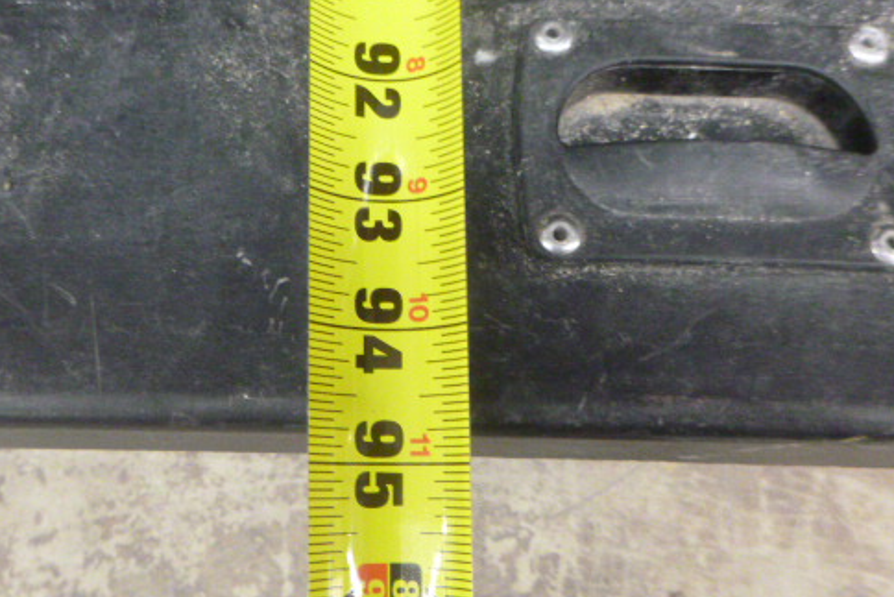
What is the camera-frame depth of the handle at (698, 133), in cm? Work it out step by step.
Edges: (557, 133), (877, 147)
Actual size across the view ≈ 7.0 cm
Size in the image = √((877 − 557)² + (147 − 133)²) = 320 px
Focal length ≈ 850 px
Depth = focal length × actual size ÷ size in the image = 850 × 7.0 ÷ 320 = 18.6 cm
